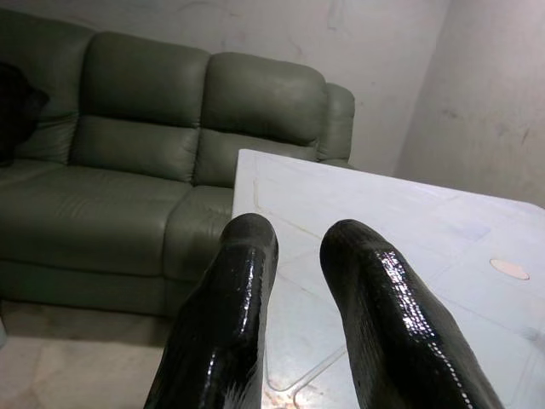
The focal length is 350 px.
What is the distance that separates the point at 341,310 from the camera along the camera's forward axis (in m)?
0.09

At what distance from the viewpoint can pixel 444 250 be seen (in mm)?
495

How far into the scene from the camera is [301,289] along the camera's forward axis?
0.34 meters

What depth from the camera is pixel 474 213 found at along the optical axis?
2.455ft

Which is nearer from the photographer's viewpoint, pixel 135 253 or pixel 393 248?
pixel 393 248

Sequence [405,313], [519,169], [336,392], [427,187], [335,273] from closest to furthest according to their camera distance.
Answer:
[405,313], [335,273], [336,392], [427,187], [519,169]

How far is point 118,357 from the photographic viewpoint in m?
0.97

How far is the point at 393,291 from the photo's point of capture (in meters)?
0.07

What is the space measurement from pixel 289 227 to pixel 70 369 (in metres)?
0.84

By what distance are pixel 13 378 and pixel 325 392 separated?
994 millimetres

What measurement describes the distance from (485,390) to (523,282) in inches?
19.68

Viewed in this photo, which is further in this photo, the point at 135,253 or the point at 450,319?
the point at 135,253

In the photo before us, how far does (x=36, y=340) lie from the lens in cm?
96.5

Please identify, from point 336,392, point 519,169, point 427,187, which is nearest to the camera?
point 336,392

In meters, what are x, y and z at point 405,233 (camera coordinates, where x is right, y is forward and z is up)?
(0.195, 0.522, -0.045)

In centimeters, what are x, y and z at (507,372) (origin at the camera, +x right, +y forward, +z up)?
(19.4, 28.9, -14.2)

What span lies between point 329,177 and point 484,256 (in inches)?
13.79

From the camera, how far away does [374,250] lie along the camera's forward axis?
7.7 centimetres

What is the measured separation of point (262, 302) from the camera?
0.07 m

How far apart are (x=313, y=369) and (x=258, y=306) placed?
0.22m

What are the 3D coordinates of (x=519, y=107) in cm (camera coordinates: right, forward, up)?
(76.4, 108.3, 30.4)

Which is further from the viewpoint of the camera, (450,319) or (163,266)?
(163,266)
